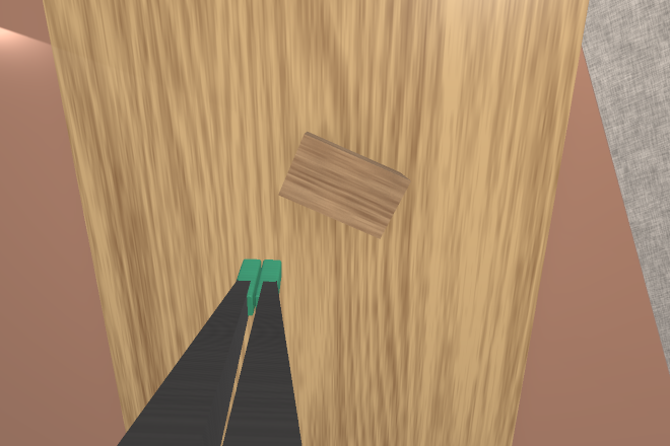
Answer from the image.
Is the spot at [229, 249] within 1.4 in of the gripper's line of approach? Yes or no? No
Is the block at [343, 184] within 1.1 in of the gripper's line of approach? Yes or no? No
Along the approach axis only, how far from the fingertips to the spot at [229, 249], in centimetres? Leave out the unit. 6.7
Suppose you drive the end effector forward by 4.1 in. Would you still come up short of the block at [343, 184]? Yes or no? No
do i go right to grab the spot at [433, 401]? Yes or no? Yes
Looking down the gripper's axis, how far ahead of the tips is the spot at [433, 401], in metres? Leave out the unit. 0.040
